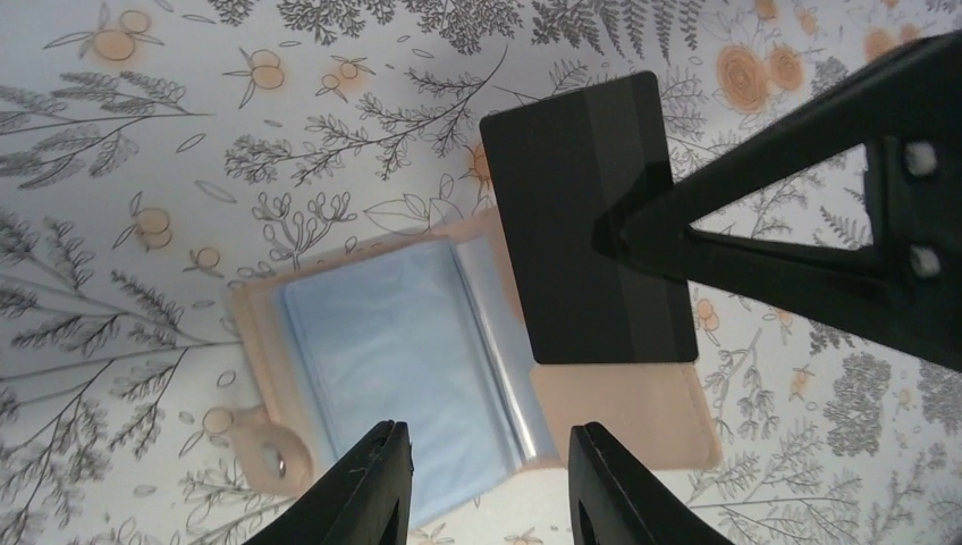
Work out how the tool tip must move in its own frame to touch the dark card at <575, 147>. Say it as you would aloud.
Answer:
Right: one inch, up: two inches, forward: three inches
